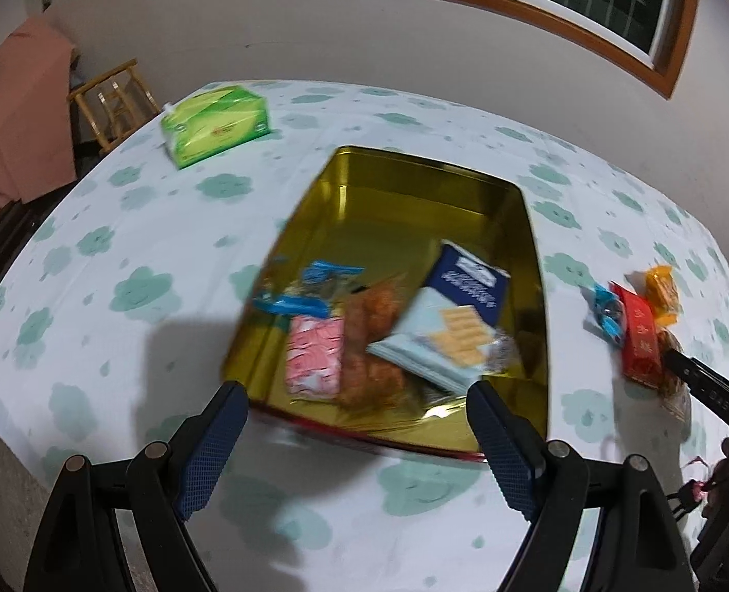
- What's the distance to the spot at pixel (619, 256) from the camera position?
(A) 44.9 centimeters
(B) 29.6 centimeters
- (B) 29.6 centimeters
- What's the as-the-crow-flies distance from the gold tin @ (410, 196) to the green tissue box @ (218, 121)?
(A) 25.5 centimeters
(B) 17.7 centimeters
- (A) 25.5 centimeters
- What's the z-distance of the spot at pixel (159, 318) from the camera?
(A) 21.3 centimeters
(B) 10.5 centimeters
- (A) 21.3 centimeters
